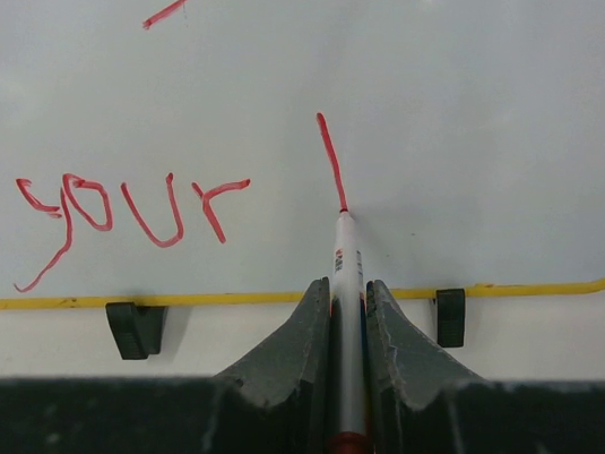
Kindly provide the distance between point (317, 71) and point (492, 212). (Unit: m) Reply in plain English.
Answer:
I get 0.099 m.
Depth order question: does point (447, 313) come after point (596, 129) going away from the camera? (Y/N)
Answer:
Y
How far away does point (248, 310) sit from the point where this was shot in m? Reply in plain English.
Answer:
0.264 m or so.
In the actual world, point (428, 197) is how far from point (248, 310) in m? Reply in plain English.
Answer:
roughly 0.113 m
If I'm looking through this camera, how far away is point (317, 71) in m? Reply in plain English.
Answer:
0.194 m, roughly.
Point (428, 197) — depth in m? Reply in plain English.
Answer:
The camera is 0.215 m from point (428, 197).
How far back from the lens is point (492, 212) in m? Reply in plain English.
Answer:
0.215 m.
